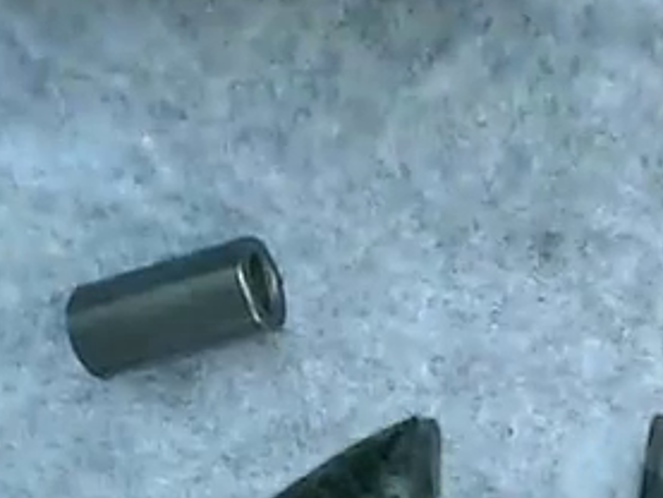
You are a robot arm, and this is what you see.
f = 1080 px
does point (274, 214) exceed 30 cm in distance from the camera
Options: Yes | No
No
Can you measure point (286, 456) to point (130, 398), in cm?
3.1 cm.
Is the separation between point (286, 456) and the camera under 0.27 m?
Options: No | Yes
Yes
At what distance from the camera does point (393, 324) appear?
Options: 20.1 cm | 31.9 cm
20.1 cm
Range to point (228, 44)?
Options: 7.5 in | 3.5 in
7.5 in
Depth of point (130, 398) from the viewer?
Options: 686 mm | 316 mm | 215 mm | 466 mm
215 mm
